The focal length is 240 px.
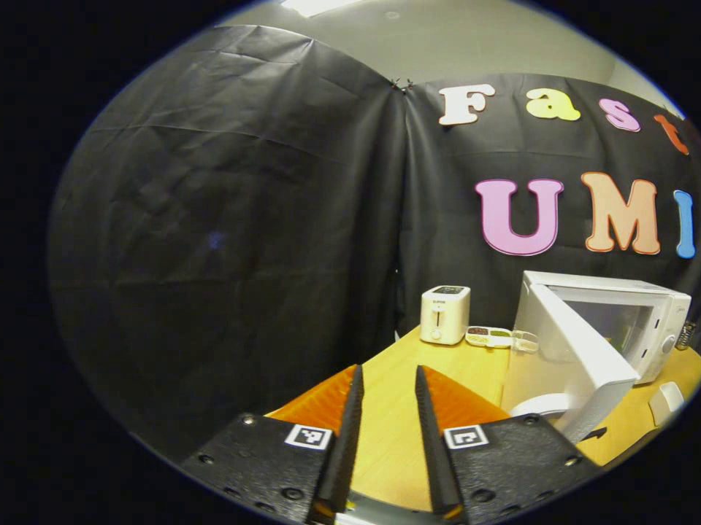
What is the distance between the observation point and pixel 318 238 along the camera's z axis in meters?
0.559

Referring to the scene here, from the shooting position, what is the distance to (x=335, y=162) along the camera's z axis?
0.593 m

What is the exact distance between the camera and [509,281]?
619mm

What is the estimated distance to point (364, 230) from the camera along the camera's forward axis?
2.320ft

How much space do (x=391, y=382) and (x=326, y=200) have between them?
493mm

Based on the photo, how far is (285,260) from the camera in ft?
1.635

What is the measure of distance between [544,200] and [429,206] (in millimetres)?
416

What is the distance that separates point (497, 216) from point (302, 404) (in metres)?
0.776

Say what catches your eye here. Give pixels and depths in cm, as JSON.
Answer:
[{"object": "toaster", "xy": [444, 313], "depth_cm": 51.1}]

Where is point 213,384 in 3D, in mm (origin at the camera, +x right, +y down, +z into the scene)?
(-291, 271, 350)

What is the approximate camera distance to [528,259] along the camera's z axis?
1.874 ft

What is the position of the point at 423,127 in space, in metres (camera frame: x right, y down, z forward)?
(0.277, -0.654, 0.794)

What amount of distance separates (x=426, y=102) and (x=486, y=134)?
0.370m

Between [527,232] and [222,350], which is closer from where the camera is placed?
[222,350]

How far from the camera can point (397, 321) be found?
85.6 centimetres

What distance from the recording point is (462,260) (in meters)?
0.729

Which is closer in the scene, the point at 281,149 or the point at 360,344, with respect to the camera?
the point at 281,149

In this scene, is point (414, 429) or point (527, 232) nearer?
point (414, 429)
